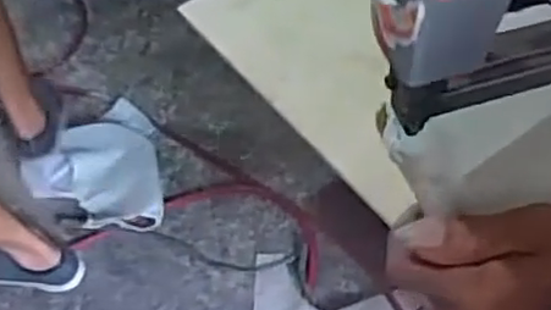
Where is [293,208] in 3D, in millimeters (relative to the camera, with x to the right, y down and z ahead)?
(39, 109, 1608)

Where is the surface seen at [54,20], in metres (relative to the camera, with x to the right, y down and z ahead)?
(-0.521, -0.320, 2.044)

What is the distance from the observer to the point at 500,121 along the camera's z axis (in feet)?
1.277

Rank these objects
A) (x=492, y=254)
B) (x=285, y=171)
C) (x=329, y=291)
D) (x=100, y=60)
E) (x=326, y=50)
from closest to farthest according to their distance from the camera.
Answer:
(x=492, y=254) → (x=326, y=50) → (x=329, y=291) → (x=285, y=171) → (x=100, y=60)

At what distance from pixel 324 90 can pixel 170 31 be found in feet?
3.287

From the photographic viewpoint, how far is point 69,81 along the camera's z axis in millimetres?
1910

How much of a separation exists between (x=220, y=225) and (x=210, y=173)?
0.130 m

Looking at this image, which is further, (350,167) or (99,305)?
(99,305)

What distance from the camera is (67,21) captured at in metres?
2.036

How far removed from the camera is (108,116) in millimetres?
1798

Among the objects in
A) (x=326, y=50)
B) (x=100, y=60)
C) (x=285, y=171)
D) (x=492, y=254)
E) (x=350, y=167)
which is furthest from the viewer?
(x=100, y=60)

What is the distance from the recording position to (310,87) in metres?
1.054

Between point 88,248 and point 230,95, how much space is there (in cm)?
46.7

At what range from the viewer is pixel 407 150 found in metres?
0.391

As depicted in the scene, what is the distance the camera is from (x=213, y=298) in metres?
1.484

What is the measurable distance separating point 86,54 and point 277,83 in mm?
1030

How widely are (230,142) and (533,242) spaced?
135.4 centimetres

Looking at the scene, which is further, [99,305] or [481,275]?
[99,305]

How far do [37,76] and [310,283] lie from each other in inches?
34.13

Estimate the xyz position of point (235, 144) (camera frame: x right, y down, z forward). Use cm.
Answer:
(-8.1, -2.0, 171.0)

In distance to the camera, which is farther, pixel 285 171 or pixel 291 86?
pixel 285 171

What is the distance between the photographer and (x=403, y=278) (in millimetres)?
390

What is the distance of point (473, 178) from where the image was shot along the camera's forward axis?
39.1 centimetres
